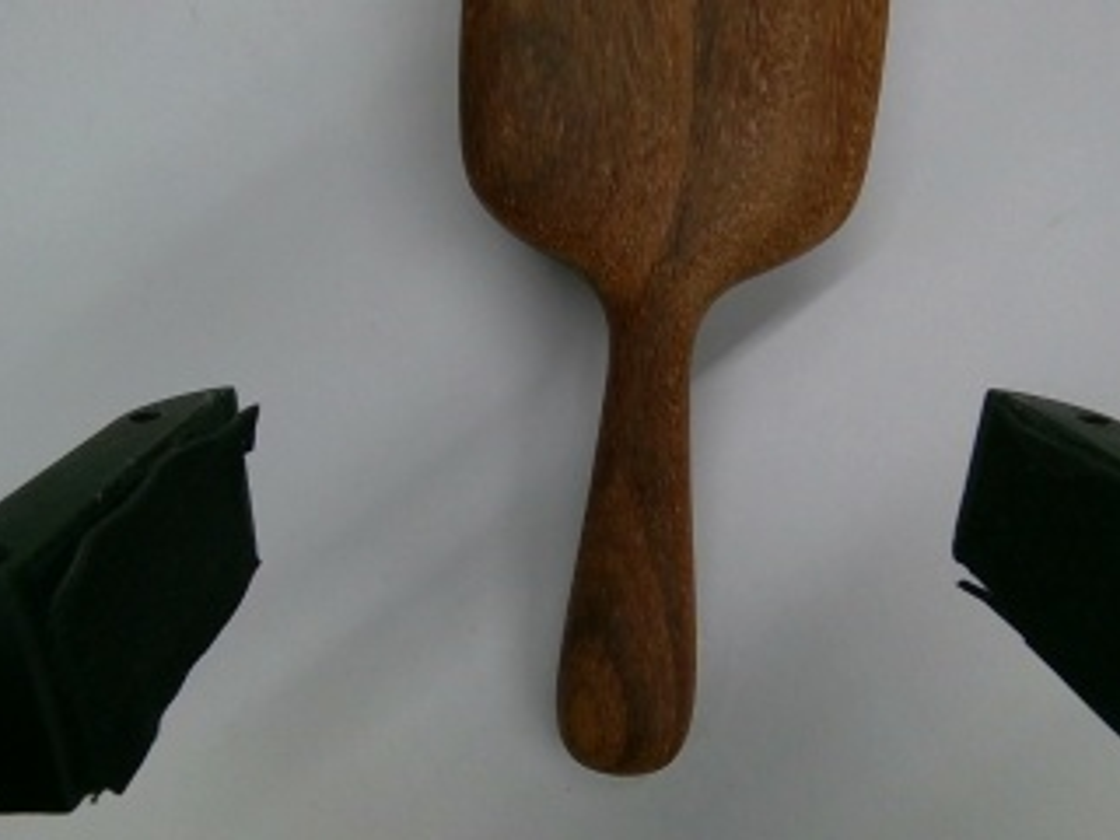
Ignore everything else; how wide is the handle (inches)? Around 0.9 inches.
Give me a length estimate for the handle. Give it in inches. Around 4.0 inches.
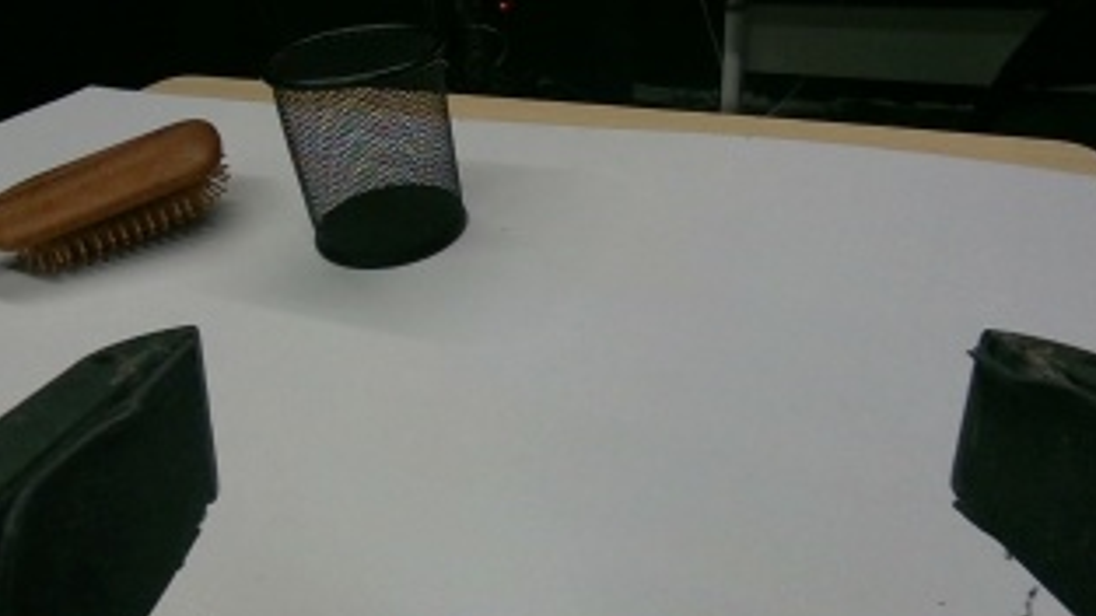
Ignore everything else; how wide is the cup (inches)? Around 3.1 inches.
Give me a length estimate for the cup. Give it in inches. Around 5.0 inches.
